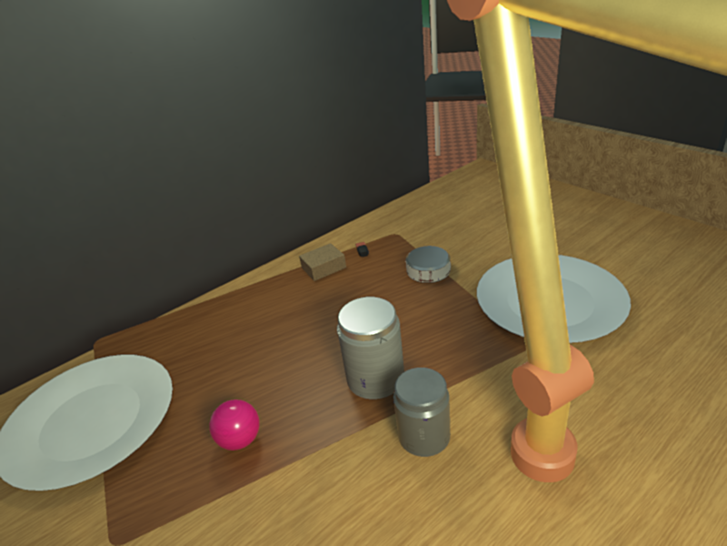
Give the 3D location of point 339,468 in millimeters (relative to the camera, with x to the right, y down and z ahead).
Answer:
(-31, 254, 679)

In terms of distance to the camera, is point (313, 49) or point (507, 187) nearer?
point (507, 187)

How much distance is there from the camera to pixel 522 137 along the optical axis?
0.47 metres

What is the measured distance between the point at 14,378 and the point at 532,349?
1061 mm

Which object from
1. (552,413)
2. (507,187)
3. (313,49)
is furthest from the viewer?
(313,49)

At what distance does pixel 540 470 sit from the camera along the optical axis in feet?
2.02

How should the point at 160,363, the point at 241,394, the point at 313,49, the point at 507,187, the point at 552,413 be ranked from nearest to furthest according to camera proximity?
the point at 507,187, the point at 552,413, the point at 241,394, the point at 160,363, the point at 313,49

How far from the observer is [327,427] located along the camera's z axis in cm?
73.6

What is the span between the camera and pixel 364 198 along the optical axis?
152.4cm

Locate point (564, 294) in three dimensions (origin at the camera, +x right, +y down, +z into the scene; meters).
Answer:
(0.351, 0.037, 0.910)

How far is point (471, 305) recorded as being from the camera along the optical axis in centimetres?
92.0

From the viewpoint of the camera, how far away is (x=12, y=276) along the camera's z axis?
3.318 feet

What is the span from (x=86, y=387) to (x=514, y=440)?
0.67 meters

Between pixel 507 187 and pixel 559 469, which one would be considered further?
pixel 559 469

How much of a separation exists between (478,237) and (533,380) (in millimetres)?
582

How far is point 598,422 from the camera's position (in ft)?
2.27

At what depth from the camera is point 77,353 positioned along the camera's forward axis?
115.3 centimetres

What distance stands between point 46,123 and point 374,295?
67.7cm

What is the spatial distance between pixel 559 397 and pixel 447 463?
191 mm

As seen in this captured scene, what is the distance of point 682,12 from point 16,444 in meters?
0.92

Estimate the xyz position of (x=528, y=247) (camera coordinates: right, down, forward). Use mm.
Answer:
(160, -24, 506)

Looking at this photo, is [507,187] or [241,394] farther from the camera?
[241,394]

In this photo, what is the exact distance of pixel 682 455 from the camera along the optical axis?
63.9cm
